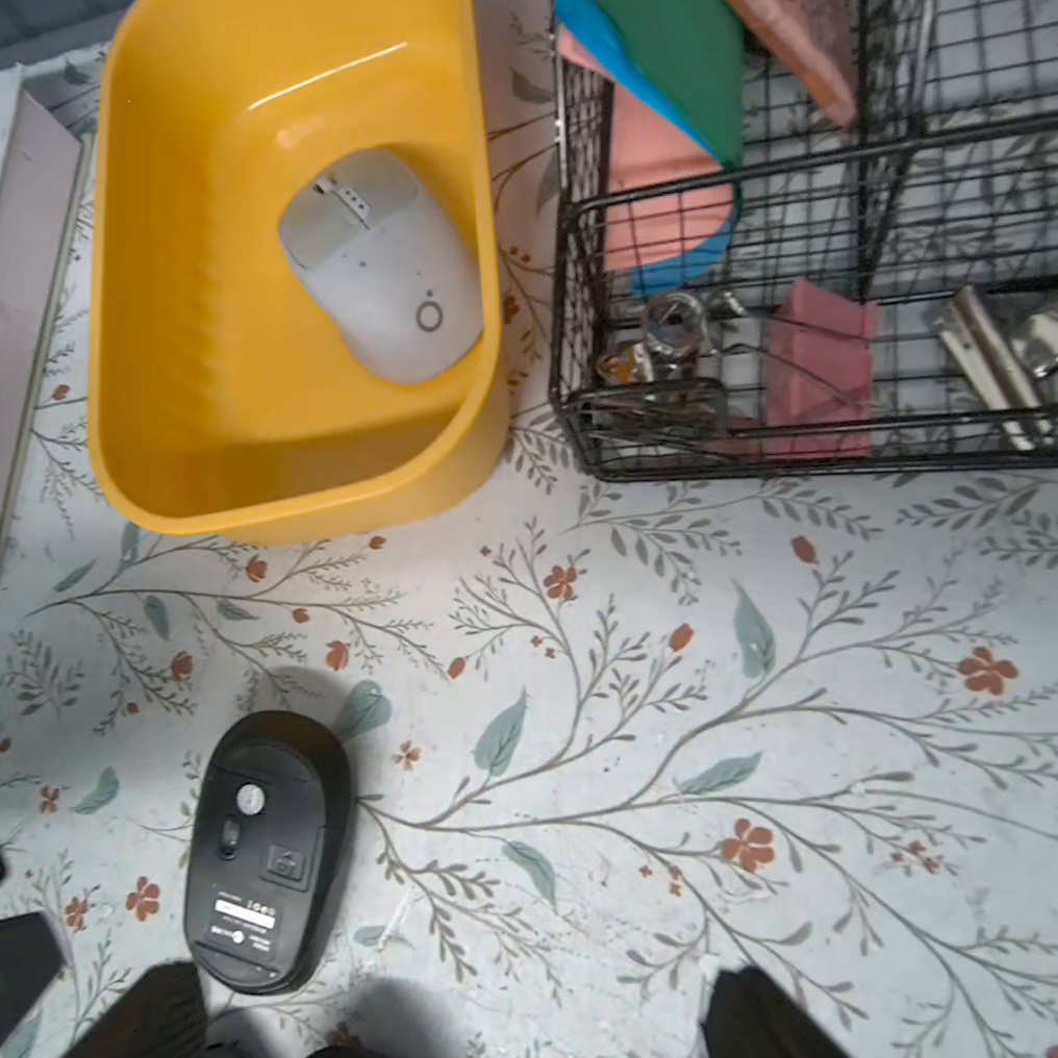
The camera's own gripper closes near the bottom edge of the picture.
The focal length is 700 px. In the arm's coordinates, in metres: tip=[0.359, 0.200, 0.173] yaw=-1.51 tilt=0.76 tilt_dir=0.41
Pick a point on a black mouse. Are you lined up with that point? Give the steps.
Black mouse: at (273, 816)
Spot straight below the gripper: (610, 868)
Gap right in the picture ≈ -0.117 m
Gap up in the picture ≈ 0.016 m
Picture right, in the arm's axes = (cos(yaw), sin(yaw)) = (cos(-1.51), sin(-1.51)) = (0.061, -0.998)
Picture up, in the arm's axes = (-sin(yaw), cos(yaw)) = (0.998, 0.061)
Move = gap right × picture right + gap up × picture up = -0.117 × (0.061, -0.998) + 0.016 × (0.998, 0.061) = (0.009, 0.118) m
Goal = tip + move = (0.359, 0.200) + (0.009, 0.118) = (0.368, 0.318) m
Distance to move = √(0.009² + 0.118²) = 0.118 m
Lined up (within 0.02 m)? 0.118 ≥ 0.02, so no
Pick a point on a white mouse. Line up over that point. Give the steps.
White mouse: at (377, 253)
Spot straight below the gripper: (610, 868)
Gap right in the picture ≈ -0.073 m
Gap up in the picture ≈ 0.214 m
Picture right, in the arm's axes = (cos(yaw), sin(yaw)) = (cos(-1.51), sin(-1.51)) = (0.061, -0.998)
Picture up, in the arm's axes = (-sin(yaw), cos(yaw)) = (0.998, 0.061)
Move = gap right × picture right + gap up × picture up = -0.073 × (0.061, -0.998) + 0.214 × (0.998, 0.061) = (0.209, 0.086) m
Goal = tip + move = (0.359, 0.200) + (0.209, 0.086) = (0.568, 0.286) m
Distance to move = √(0.209² + 0.086²) = 0.226 m
Already lined up (within 0.02 m)? 0.226 ≥ 0.02, so no
